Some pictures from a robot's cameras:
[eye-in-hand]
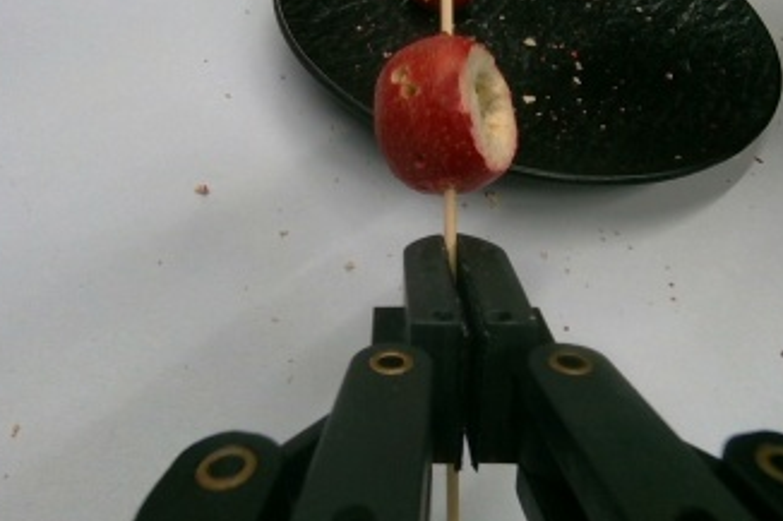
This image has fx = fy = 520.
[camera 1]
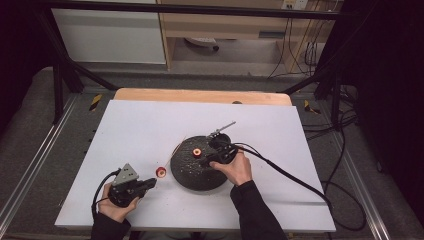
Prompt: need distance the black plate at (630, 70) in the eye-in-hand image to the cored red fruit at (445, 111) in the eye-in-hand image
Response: 6.8 inches

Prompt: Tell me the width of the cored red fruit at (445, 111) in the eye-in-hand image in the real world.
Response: 0.9 inches

